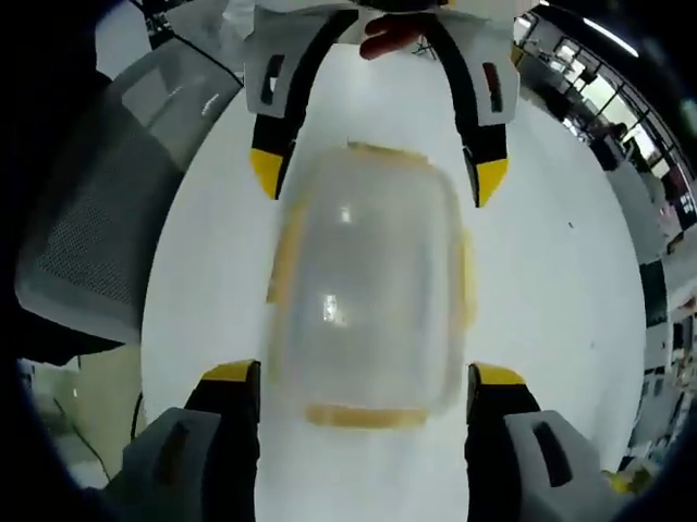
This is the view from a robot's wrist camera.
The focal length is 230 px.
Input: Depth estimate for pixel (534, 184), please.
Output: 28.1 cm
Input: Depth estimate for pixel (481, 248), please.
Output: 22.4 cm
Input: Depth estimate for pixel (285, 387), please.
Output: 16.2 cm
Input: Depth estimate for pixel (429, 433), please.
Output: 15.9 cm
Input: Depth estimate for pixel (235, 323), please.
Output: 17.3 cm
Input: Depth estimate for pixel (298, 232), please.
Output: 20.5 cm
